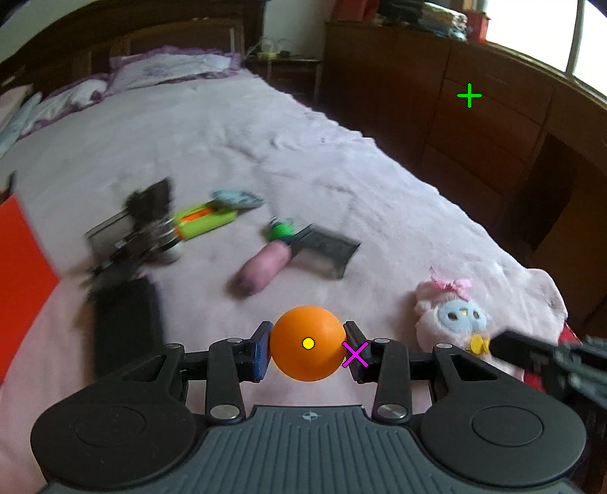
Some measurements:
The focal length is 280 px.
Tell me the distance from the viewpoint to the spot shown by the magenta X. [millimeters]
111
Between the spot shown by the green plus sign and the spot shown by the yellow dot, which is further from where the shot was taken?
spot shown by the green plus sign
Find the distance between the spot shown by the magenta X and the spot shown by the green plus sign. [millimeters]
1239
